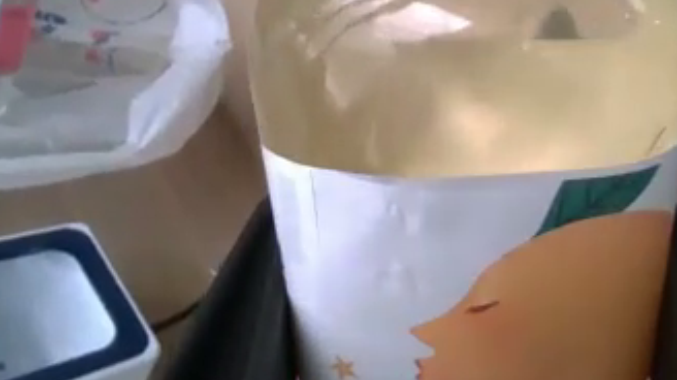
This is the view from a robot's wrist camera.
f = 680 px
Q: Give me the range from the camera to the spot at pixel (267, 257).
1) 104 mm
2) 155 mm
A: 1
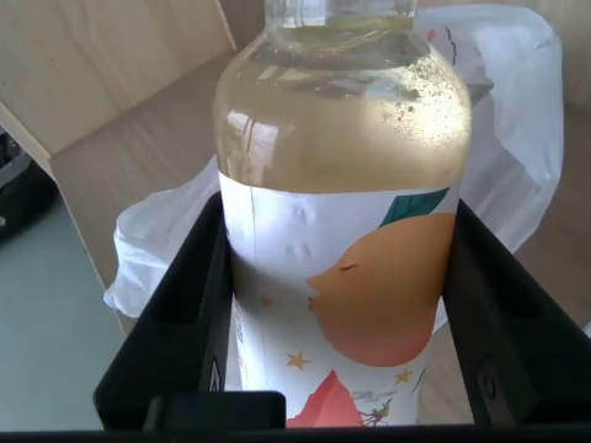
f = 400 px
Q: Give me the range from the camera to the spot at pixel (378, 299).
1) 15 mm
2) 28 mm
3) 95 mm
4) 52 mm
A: 3
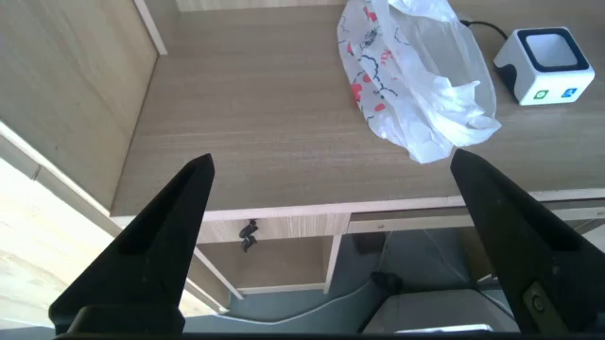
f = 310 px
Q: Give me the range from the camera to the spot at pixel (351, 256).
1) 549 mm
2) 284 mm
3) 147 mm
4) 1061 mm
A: 4
